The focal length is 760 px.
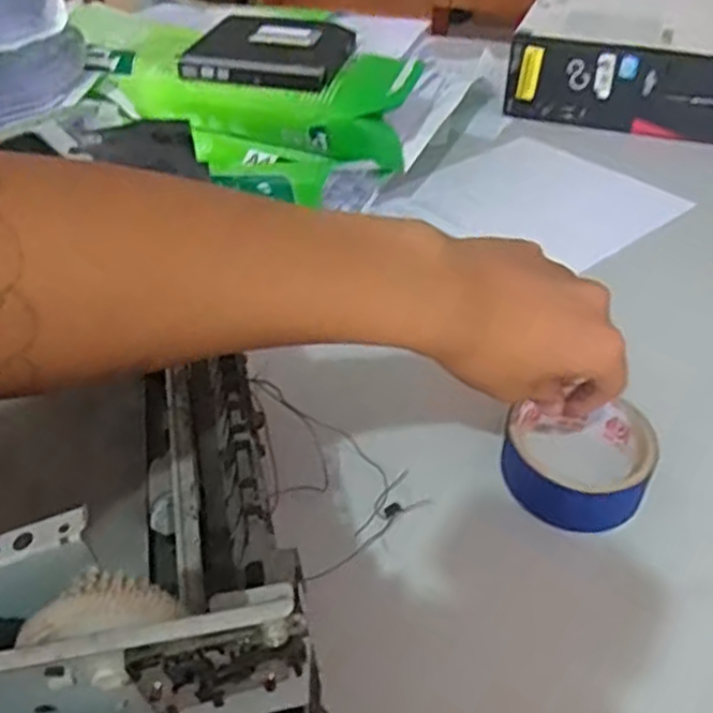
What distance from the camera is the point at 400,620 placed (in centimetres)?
38.3

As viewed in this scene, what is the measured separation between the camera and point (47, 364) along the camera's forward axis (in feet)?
0.69

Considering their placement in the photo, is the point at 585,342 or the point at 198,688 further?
the point at 585,342

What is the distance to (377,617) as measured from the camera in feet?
1.25

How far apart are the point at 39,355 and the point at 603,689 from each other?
30.8cm

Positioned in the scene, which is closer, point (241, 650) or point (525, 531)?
point (241, 650)

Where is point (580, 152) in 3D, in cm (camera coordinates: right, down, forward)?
(24.9, -22.6, 84.9)

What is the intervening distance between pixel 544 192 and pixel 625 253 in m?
0.12

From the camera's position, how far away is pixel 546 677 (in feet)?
1.23

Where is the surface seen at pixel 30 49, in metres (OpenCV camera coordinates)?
(-0.265, -0.249, 0.615)

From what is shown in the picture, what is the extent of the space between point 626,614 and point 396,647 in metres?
0.12

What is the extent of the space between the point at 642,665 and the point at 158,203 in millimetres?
322

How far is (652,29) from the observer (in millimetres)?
889

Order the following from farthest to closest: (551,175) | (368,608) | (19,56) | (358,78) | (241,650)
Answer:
(551,175) > (358,78) > (19,56) > (368,608) > (241,650)

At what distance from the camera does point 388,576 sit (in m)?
0.40

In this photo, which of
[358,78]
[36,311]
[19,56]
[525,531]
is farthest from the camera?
[358,78]

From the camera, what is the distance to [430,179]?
30.74 inches

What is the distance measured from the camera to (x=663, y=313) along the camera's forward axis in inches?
24.16

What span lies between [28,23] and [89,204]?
19.79 inches

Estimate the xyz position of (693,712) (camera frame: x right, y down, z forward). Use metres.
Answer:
(0.157, 0.166, 0.352)

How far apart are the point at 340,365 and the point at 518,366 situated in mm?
241

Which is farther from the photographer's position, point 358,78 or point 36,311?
point 358,78

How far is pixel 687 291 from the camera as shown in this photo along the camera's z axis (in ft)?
2.09
